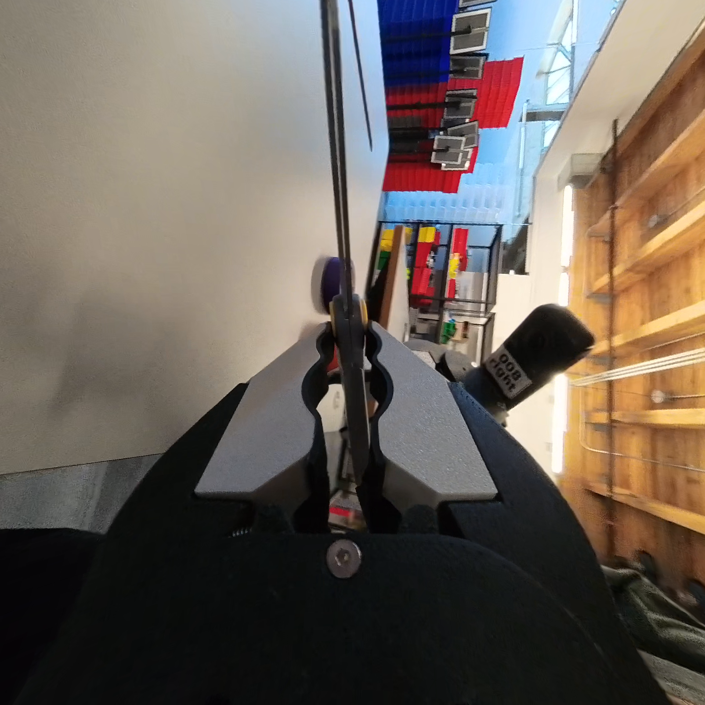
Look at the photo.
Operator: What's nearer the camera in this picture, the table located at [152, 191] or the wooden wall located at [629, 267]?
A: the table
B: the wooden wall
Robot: A
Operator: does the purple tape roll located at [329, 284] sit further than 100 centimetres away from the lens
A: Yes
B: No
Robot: B
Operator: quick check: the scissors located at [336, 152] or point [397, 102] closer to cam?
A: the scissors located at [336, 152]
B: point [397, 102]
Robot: A
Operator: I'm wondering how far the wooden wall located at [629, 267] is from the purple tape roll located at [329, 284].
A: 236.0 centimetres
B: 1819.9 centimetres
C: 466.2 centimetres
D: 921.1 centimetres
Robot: C
